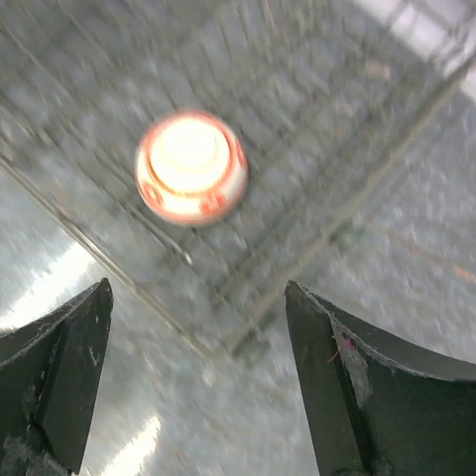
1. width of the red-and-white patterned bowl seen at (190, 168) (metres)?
0.105 metres
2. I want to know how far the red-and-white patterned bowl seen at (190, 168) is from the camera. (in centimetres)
34.0 centimetres
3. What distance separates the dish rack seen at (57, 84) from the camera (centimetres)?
42.0 centimetres
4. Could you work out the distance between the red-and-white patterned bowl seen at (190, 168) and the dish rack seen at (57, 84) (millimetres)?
199 millimetres
